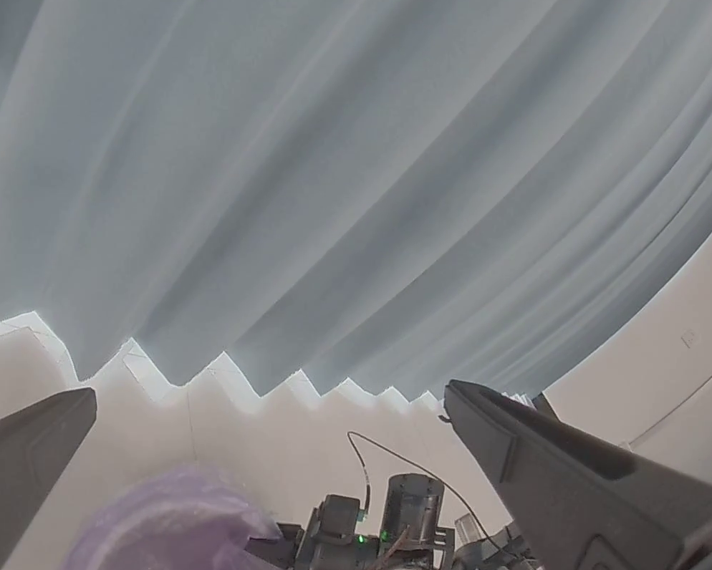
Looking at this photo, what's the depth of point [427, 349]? About 1024 mm
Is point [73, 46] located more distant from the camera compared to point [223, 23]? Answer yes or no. No
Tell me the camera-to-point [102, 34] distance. About 222 mm
